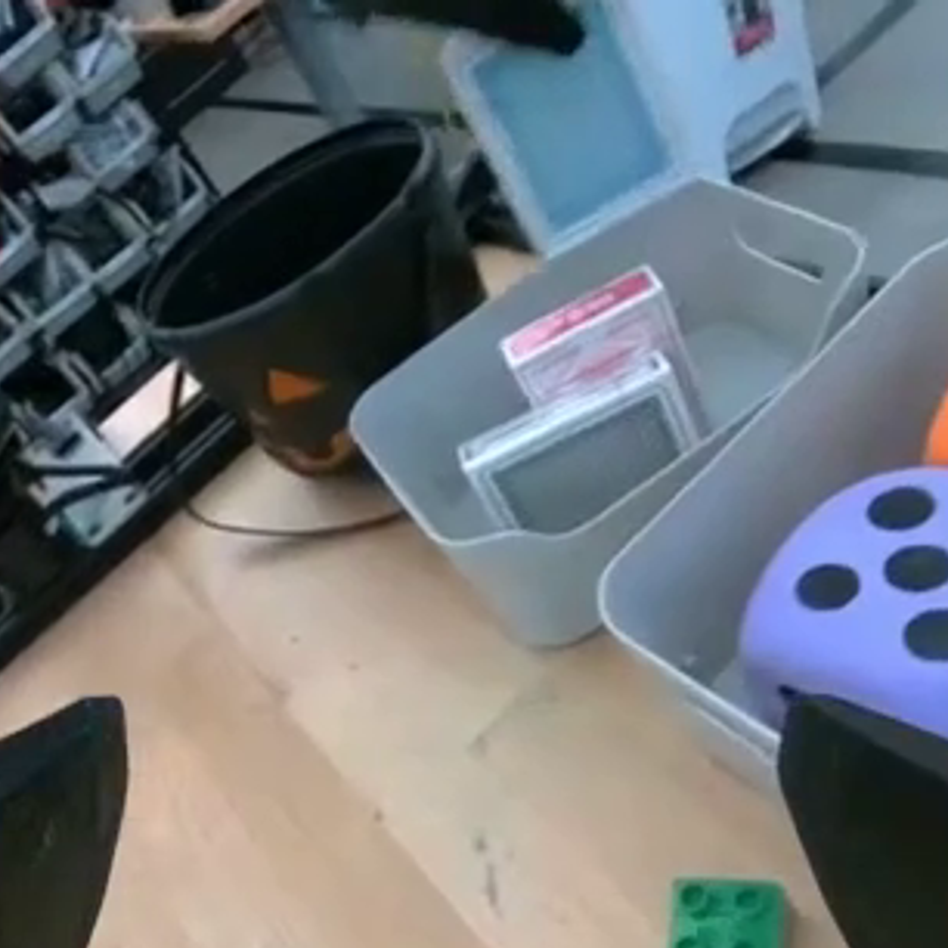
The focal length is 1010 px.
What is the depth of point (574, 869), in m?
0.353
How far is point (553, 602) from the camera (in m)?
0.395
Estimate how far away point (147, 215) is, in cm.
220.6
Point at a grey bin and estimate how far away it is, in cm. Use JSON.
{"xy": [760, 308], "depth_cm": 45.6}
